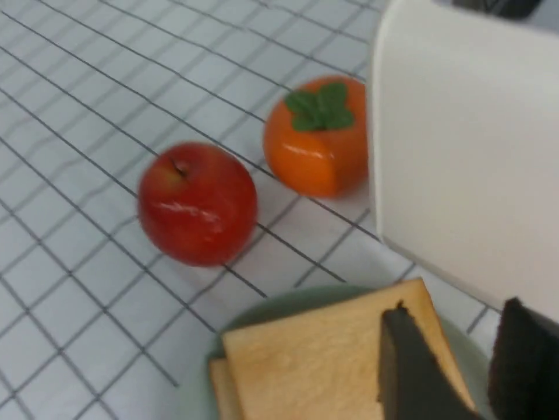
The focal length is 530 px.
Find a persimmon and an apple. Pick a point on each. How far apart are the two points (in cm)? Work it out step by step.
Persimmon: pixel (314, 144), depth ≈ 34.9 cm
Apple: pixel (198, 190), depth ≈ 33.5 cm
Offset across the image ≈ 8.2 cm
Depth offset = 34.9 - 33.5 = 1.4 cm
Straight-line distance = √(offset across the image² + depth offset²) = √(8.2² + 1.4²) = 8.3 cm
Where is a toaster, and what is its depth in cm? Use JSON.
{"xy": [488, 86], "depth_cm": 19.0}
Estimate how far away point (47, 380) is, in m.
0.367
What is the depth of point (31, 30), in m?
0.678
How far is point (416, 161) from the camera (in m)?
0.240
